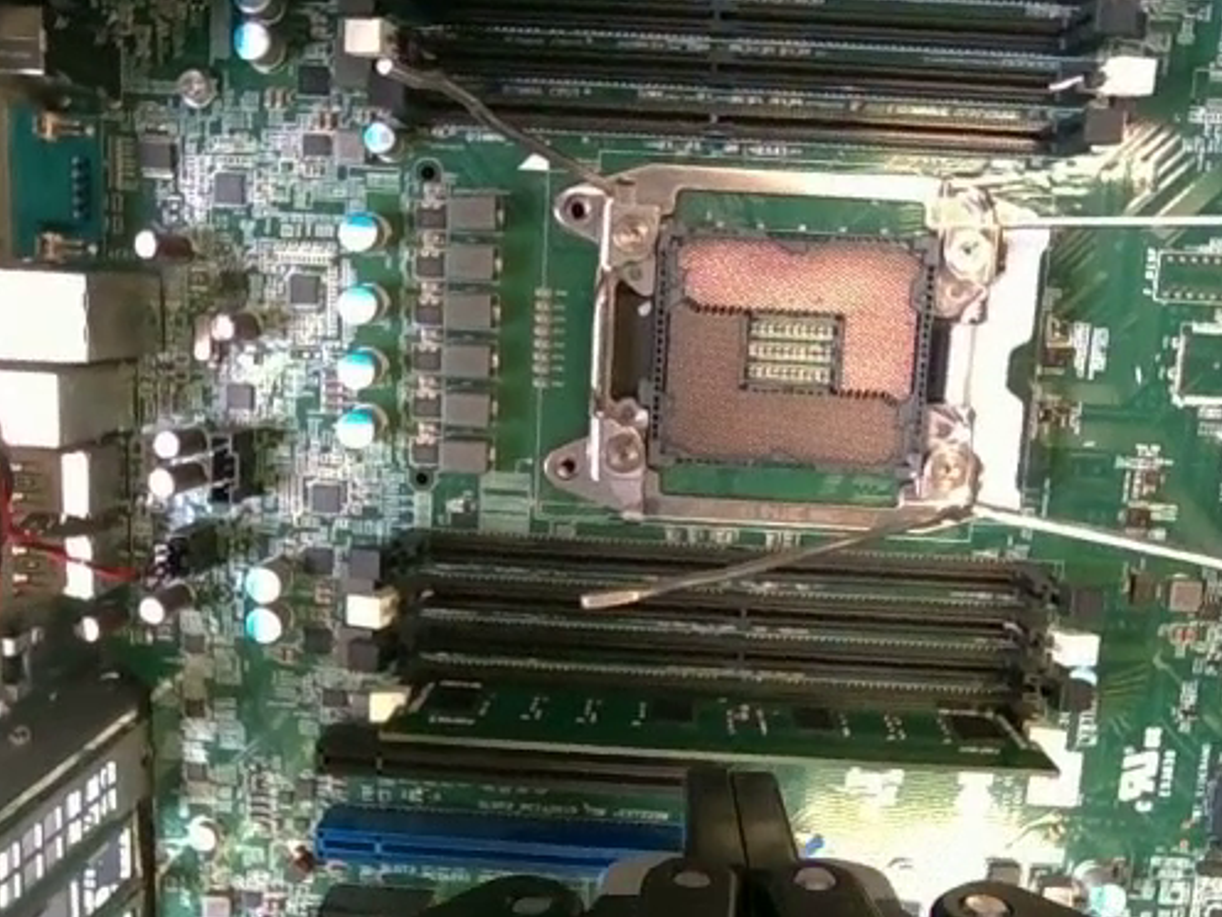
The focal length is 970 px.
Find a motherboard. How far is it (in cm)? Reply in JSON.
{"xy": [553, 267], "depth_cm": 21.0}
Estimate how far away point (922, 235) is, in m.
0.205
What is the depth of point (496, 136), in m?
0.207
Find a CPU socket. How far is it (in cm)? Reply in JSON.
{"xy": [792, 375], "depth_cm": 21.2}
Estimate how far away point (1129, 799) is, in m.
0.224
